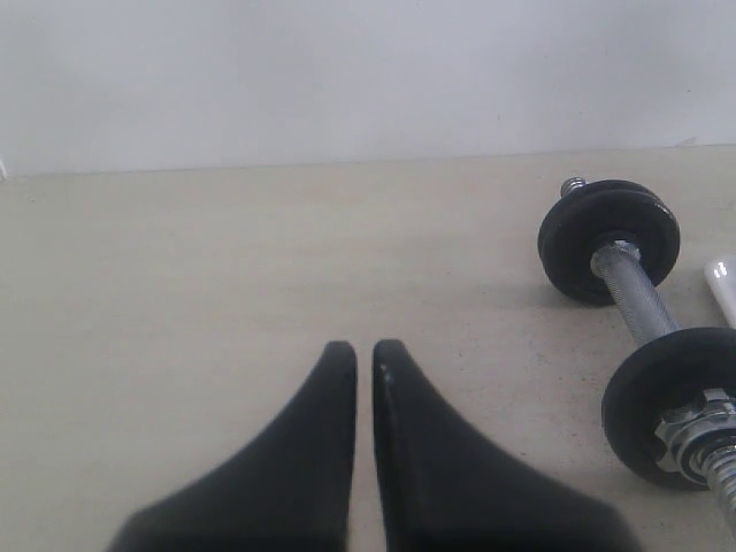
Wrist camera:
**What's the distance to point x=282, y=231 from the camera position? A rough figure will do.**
0.51m.

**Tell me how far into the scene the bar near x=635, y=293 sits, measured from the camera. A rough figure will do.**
0.31m.

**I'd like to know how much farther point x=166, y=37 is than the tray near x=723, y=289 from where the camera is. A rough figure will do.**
0.14m.

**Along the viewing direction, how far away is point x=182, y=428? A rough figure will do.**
0.33m.

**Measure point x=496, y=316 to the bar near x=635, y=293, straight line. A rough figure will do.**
0.11m.

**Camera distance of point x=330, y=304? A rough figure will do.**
0.42m.

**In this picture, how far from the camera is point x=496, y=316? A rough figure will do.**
0.40m.

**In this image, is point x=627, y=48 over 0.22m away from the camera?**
Yes.

